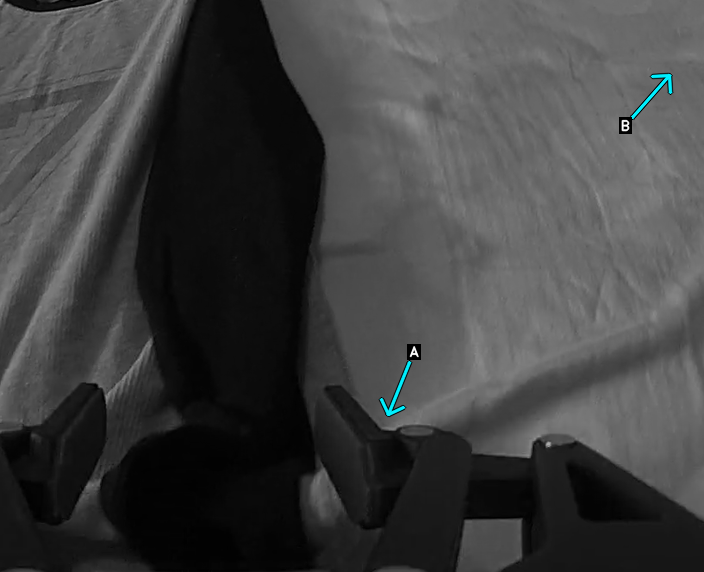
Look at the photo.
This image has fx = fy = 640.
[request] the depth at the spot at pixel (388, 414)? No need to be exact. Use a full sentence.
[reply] From the look of it, the spot at pixel (388, 414) is 24 cm from the camera.
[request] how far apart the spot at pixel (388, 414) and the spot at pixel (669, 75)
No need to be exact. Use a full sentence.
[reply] The real-world distance between the spot at pixel (388, 414) and the spot at pixel (669, 75) is approximately 28 cm.
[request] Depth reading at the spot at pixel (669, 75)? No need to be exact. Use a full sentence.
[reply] Measured from the camera, the spot at pixel (669, 75) is 36 cm away.
